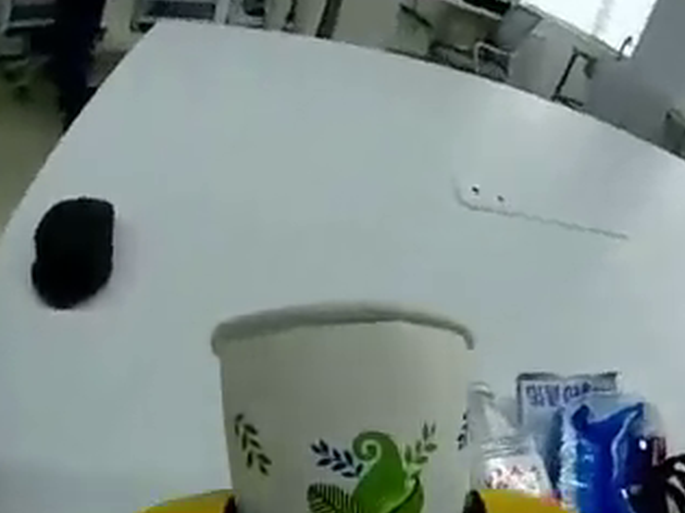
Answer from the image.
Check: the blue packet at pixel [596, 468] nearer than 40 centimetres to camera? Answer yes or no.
Yes

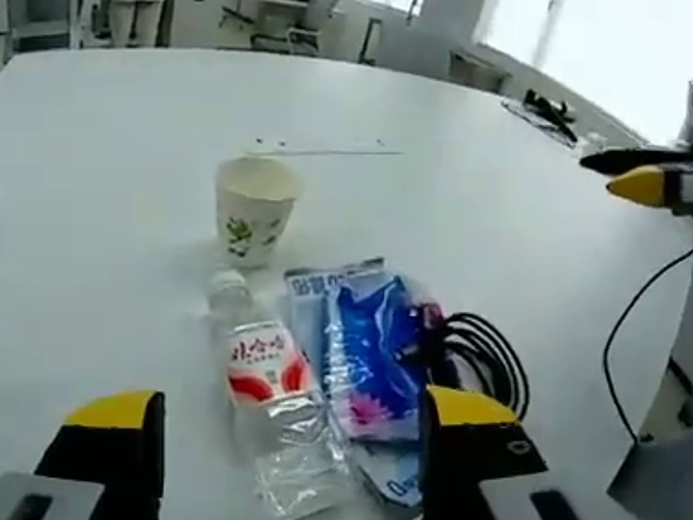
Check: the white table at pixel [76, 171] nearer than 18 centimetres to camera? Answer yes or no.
No

